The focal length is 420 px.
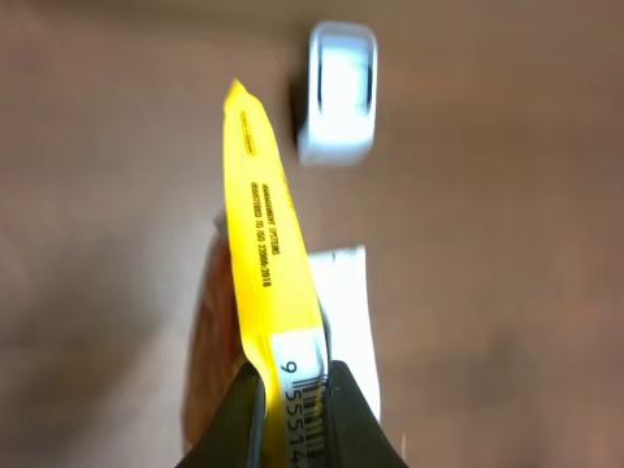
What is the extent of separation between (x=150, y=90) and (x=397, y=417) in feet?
1.628

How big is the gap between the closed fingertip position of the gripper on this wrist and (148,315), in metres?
0.385

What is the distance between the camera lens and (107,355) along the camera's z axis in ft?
1.365

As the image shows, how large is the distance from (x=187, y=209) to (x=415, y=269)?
30.8 centimetres

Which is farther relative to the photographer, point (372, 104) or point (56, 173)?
point (372, 104)

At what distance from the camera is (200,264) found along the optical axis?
1.533 feet

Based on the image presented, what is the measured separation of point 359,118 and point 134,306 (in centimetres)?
33.1

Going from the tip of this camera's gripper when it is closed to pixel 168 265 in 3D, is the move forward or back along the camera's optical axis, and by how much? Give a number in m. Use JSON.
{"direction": "forward", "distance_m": 0.359}

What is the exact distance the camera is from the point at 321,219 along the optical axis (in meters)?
0.535

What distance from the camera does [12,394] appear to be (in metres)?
0.379

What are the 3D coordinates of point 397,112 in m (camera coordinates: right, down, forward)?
(0.120, -0.173, 0.608)

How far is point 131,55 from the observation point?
18.66 inches

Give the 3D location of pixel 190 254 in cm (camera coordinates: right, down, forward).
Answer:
(-13.6, 2.2, 46.5)

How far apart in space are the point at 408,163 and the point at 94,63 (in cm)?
41.6

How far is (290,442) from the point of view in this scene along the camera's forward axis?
0.062 m

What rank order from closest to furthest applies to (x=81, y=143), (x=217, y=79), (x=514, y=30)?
1. (x=81, y=143)
2. (x=217, y=79)
3. (x=514, y=30)

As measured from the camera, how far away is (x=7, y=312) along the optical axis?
38.8 cm

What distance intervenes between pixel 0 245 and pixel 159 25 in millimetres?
304

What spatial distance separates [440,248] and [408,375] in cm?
17.6

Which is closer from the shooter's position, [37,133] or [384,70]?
[37,133]

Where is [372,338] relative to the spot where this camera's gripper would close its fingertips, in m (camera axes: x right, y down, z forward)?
(0.082, 0.098, 0.442)

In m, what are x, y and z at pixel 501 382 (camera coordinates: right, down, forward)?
(0.264, 0.209, 0.604)

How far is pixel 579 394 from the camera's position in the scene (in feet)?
2.155

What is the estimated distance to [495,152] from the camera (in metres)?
0.670

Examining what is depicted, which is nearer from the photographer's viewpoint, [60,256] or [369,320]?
[60,256]

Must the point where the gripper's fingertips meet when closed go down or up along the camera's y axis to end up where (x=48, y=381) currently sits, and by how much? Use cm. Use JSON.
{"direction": "down", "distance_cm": 11.0}

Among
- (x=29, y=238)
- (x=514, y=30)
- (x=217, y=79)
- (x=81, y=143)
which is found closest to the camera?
(x=29, y=238)
